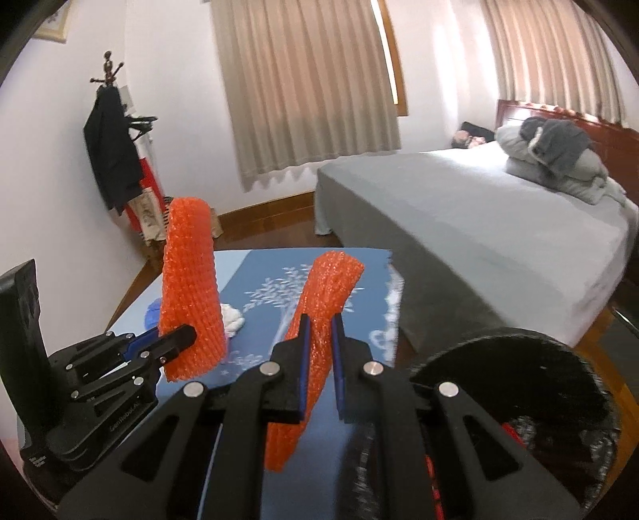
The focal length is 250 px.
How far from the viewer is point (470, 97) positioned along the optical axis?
201.0 centimetres

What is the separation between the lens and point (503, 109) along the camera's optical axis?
1.608m

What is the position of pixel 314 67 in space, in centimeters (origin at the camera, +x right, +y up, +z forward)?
(-5.6, 167.3, 160.4)

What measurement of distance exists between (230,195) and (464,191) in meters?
1.901

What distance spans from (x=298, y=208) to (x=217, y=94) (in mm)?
1322

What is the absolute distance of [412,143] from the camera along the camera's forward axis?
2.217 metres

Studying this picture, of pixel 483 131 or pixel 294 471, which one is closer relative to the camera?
pixel 294 471

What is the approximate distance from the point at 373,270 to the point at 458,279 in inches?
8.81

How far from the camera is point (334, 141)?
77.79 inches

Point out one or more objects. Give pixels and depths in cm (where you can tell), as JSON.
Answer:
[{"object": "grey bed", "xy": [479, 224], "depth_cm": 60.4}, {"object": "bin", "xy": [539, 400]}, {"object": "coat rack", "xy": [108, 69]}]

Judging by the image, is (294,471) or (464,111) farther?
(464,111)

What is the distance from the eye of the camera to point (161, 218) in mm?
1334

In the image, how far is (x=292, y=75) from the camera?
161.8cm

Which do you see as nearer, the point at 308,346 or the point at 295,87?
the point at 308,346

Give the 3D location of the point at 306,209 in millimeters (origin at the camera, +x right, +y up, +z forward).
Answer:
(-141, 510, 2289)

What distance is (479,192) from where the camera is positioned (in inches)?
33.15

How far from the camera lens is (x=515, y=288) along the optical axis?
38.5 centimetres

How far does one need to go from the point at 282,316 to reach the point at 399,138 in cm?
227.1
